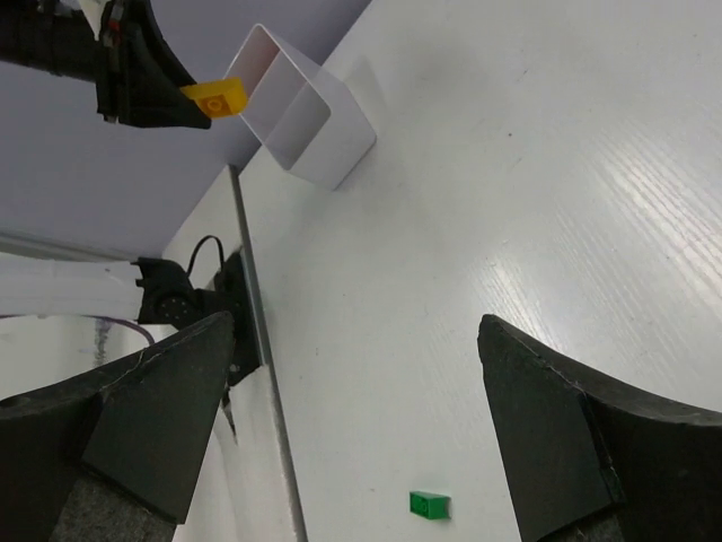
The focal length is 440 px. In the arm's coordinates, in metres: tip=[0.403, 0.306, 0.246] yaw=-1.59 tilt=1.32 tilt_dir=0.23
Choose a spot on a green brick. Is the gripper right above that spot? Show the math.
Green brick: at (426, 505)
Spot straight below the gripper: (593, 378)
Offset right in the image: about -0.137 m
Offset up in the image: about -0.092 m
Image right, in the arm's axes = (cos(yaw), sin(yaw)) = (cos(-1.59), sin(-1.59)) = (-0.019, -1.000)
Image up, in the arm's axes = (-sin(yaw), cos(yaw)) = (1.000, -0.019)
Move = offset right * image right + offset up * image up = -0.137 * (-0.019, -1.000) + (-0.092) * (1.000, -0.019) = (-0.089, 0.139) m
Target = tip + move = (0.403, 0.306) + (-0.089, 0.139) = (0.314, 0.445) m
Distance to move = sqrt((-0.089)^2 + 0.139^2) = 0.165 m
Lined up (within 0.02 m)? 0.165 >= 0.02, so no
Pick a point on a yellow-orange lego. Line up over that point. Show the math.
Yellow-orange lego: at (219, 98)
Spot straight below the gripper: (593, 378)
Offset right in the image: about -0.264 m
Offset up in the image: about 0.285 m
Image right, in the arm's axes = (cos(yaw), sin(yaw)) = (cos(-1.59), sin(-1.59)) = (-0.019, -1.000)
Image up, in the arm's axes = (-sin(yaw), cos(yaw)) = (1.000, -0.019)
Move = offset right * image right + offset up * image up = -0.264 * (-0.019, -1.000) + 0.285 * (1.000, -0.019) = (0.290, 0.259) m
Target = tip + move = (0.403, 0.306) + (0.290, 0.259) = (0.693, 0.565) m
Distance to move = sqrt(0.290^2 + 0.259^2) = 0.389 m
Lined up before moving (within 0.02 m)? 0.389 >= 0.02, so no
